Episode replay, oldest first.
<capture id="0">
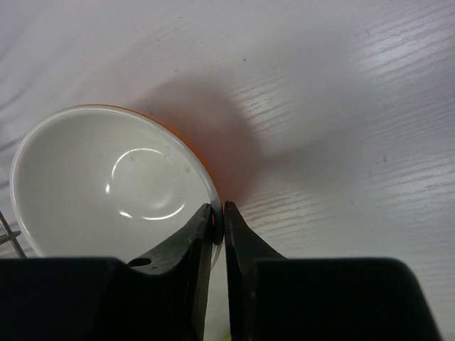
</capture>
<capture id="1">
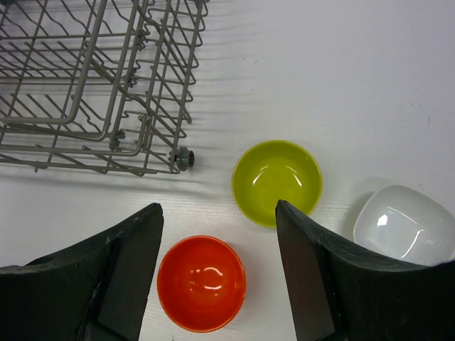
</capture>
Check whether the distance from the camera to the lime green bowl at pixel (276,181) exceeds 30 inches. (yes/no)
no
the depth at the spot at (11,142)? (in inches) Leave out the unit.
19.2
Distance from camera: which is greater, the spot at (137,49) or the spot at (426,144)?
spot at (137,49)
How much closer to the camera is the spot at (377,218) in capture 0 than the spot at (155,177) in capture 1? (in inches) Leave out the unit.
11.1
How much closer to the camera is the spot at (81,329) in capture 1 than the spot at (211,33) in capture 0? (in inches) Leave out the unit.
3.4
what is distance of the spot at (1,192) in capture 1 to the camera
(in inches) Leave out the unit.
19.3
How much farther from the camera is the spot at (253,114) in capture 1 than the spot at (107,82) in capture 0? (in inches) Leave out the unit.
9.6
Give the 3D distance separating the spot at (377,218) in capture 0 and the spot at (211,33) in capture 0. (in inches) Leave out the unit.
5.6
